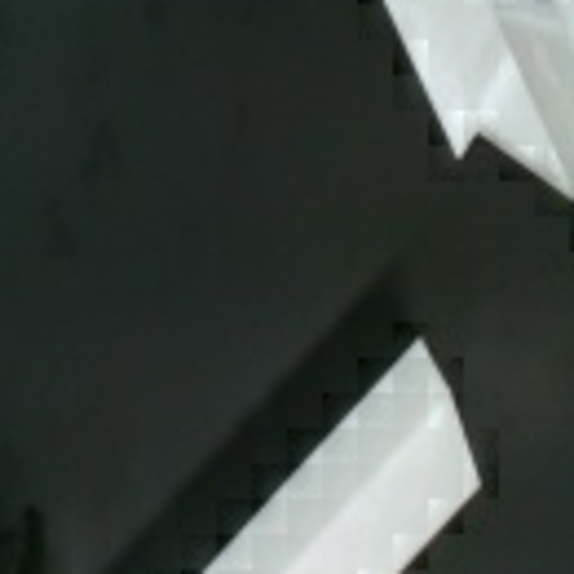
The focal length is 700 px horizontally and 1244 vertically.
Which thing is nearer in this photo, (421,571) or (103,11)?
(103,11)

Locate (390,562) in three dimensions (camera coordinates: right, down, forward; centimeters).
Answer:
(3.2, 4.8, 22.0)

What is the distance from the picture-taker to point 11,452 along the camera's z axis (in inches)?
9.04

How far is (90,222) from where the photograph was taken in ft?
0.727

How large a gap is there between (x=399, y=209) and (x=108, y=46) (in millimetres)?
99

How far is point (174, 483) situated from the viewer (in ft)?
0.780

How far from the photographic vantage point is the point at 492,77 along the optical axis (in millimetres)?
229

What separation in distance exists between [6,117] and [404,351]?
136mm

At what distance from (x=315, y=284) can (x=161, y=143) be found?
5.7 centimetres

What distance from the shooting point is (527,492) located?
25.5 cm

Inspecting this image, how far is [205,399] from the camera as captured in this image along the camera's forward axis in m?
0.235

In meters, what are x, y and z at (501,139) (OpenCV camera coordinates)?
(0.069, -0.027, 0.223)

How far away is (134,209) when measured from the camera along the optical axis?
0.730 ft

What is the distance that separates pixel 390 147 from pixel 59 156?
10.6 cm

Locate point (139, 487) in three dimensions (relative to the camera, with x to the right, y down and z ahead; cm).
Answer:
(-4.9, 3.8, 23.7)

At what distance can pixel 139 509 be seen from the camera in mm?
238

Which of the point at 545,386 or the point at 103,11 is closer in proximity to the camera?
the point at 103,11

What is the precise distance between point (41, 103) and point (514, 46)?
0.145m

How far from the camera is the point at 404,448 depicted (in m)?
0.215

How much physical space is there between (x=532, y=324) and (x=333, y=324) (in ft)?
0.233
